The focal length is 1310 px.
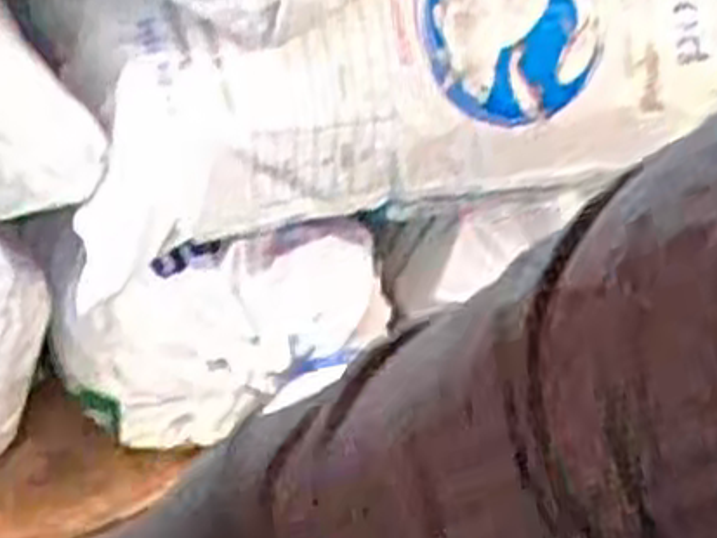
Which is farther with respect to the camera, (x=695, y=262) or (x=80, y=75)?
(x=80, y=75)

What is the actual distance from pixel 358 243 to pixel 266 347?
0.164 meters

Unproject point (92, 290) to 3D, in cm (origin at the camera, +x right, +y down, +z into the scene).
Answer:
(-27.5, 2.2, 135.5)

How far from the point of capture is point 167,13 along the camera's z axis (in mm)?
1264

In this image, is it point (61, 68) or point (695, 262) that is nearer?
point (695, 262)

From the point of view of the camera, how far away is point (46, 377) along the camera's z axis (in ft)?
5.041

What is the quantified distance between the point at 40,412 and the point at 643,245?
1.325 meters

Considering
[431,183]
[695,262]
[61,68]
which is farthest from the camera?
[431,183]

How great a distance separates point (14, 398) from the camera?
4.778 ft

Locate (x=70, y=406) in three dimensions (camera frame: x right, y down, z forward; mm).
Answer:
(-334, 160, 1519)

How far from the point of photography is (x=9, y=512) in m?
1.434

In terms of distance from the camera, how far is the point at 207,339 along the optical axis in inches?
56.62

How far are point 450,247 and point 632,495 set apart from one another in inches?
54.08

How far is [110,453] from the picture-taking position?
5.017 ft

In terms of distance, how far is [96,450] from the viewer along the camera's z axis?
59.99 inches

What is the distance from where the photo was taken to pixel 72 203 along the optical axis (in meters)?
1.402

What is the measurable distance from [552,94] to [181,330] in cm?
51.2

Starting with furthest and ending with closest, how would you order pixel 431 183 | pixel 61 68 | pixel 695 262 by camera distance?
pixel 431 183
pixel 61 68
pixel 695 262

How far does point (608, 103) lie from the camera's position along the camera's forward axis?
5.152 feet

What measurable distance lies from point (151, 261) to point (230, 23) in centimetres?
26.8

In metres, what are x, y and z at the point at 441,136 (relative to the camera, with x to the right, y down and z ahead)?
(0.095, -0.152, 1.502)

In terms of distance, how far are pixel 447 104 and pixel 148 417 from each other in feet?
1.614
